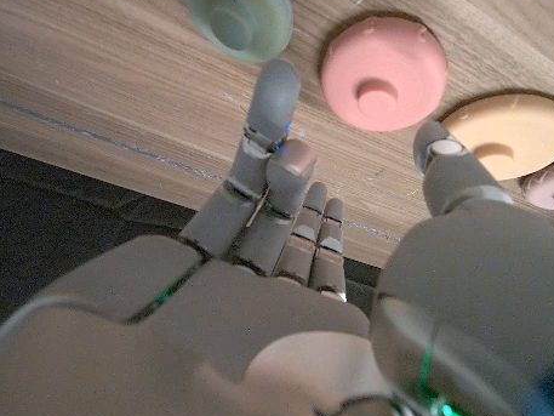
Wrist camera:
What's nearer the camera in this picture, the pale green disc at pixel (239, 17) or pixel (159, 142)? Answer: the pale green disc at pixel (239, 17)
